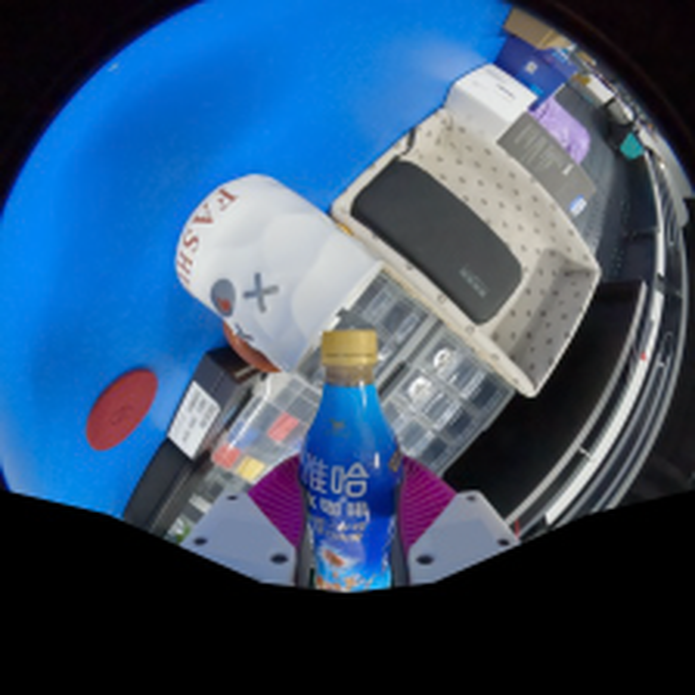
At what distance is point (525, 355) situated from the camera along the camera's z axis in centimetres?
34.5

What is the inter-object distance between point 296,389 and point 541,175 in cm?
52.0

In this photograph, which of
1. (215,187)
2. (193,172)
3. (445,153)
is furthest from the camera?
(445,153)

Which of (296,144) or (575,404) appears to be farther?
(575,404)

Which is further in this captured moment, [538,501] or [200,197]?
[538,501]

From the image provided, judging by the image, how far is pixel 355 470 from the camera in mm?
102

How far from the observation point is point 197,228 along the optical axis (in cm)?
10.5

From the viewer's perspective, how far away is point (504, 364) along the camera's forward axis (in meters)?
0.29

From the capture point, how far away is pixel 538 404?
1.272 feet

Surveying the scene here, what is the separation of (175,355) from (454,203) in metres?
0.33

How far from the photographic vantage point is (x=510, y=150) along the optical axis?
0.29 metres

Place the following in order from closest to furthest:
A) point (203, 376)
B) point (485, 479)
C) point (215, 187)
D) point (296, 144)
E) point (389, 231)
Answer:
point (215, 187), point (296, 144), point (203, 376), point (389, 231), point (485, 479)

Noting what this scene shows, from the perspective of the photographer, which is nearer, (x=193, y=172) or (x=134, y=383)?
(x=193, y=172)

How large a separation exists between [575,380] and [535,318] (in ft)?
0.44

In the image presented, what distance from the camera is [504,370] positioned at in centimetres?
31.0

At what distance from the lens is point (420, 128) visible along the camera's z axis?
25.3cm

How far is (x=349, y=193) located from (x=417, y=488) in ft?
0.96

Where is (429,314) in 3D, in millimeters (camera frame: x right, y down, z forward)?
(116, -45, 378)

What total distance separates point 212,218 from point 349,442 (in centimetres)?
11.7

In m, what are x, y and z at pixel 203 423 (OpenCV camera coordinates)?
(-0.167, 0.088, 0.268)

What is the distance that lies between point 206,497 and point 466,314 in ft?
1.90

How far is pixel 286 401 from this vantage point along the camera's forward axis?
341mm

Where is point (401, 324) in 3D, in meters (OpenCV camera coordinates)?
(0.075, -0.031, 0.383)
